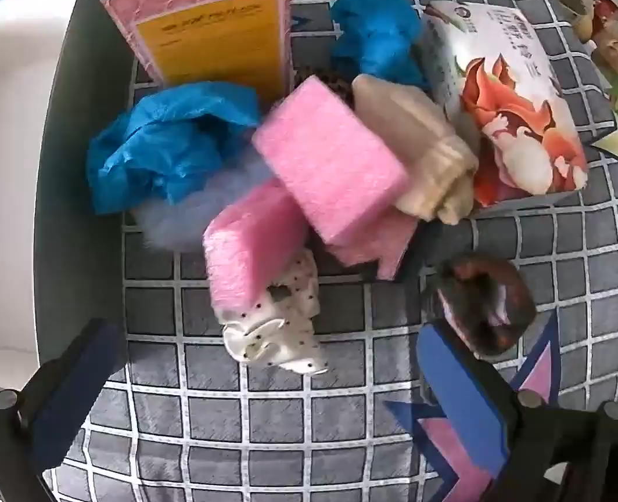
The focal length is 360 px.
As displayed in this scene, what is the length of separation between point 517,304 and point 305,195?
128 millimetres

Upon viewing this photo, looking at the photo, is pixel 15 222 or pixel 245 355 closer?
pixel 245 355

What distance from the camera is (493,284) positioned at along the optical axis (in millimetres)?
170

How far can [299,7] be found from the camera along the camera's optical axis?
0.23 meters

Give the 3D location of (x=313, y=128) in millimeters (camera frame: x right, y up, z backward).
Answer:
(3, 49, -139)

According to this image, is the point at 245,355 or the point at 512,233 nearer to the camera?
the point at 245,355

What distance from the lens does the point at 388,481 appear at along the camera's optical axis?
0.704 feet

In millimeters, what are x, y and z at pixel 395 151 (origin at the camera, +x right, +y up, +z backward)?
(37, 42, -145)

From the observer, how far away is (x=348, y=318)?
0.738 ft

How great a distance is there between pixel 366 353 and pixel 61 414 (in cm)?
18.8

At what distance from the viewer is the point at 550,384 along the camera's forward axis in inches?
8.96

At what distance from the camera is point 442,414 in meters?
0.22

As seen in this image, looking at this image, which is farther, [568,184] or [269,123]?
[568,184]

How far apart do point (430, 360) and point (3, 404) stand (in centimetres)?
11.4

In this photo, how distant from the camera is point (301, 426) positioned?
0.703 ft

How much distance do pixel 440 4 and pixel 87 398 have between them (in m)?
0.27

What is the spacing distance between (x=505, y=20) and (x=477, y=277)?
0.18 meters

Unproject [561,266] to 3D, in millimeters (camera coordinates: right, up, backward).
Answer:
(210, -18, -241)

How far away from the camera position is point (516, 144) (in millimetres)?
175

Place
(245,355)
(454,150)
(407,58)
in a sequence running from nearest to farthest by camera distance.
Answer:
(454,150)
(245,355)
(407,58)

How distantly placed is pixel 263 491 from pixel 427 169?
225 millimetres

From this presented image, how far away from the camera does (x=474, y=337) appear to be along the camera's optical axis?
6.82 inches

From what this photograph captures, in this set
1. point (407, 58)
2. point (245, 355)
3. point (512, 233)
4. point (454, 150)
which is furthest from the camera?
point (512, 233)
